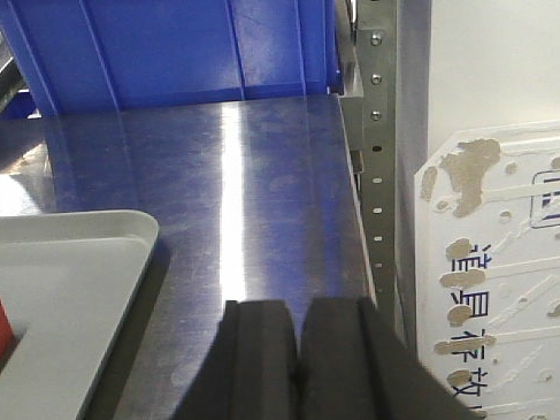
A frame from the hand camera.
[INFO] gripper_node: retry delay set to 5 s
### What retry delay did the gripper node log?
5 s

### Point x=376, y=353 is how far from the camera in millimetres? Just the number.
91

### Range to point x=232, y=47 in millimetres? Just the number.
577

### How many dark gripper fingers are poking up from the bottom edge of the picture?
There are two dark fingers.

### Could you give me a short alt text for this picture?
A robot gripper reaches over a shiny metal surface beside a pale tray and a stained panel with Chinese characters.

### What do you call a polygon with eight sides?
A polygon with eight sides is called an octagon.

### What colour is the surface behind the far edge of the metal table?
Bright blue

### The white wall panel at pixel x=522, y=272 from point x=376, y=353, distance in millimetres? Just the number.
940

